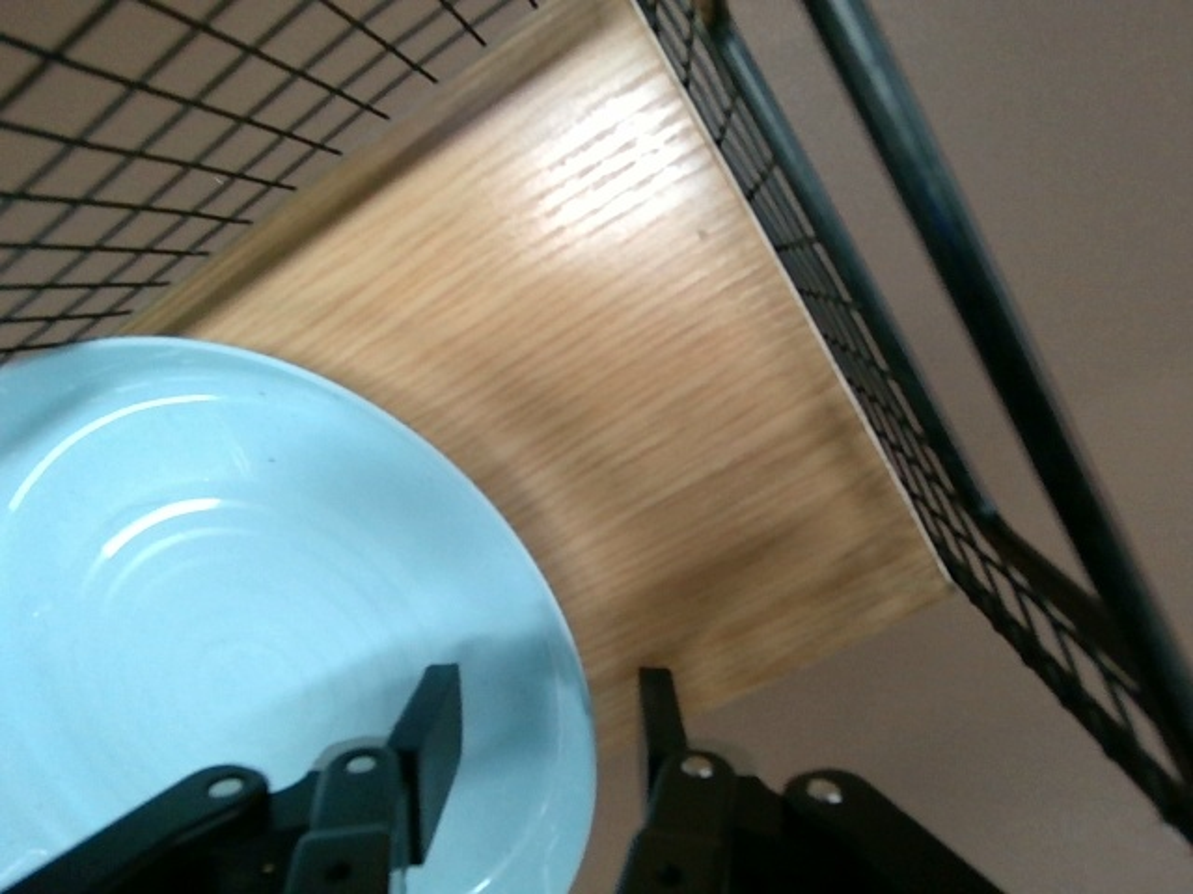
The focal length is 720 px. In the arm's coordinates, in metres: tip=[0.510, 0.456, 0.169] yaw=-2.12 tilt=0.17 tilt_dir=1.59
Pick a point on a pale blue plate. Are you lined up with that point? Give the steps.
Pale blue plate: pixel (243, 559)
Going straight down, the gripper lands at: (554, 708)
Offset right in the picture ≈ -0.074 m
Offset up in the picture ≈ 0.033 m
Picture right, in the arm's axes = (cos(yaw), sin(yaw)) = (cos(-2.12), sin(-2.12)) = (-0.522, -0.853)
Picture up, in the arm's axes = (-sin(yaw), cos(yaw)) = (0.853, -0.522)
Move = offset right × picture right + offset up × picture up = -0.074 × (-0.522, -0.853) + 0.033 × (0.853, -0.522) = (0.067, 0.046) m
New position = tip + move = (0.510, 0.456) + (0.067, 0.046) = (0.577, 0.502) m
Distance to move = √(0.067² + 0.046²) = 0.081 m
Lined up (within 0.02 m)? 0.081 ≥ 0.02, so no
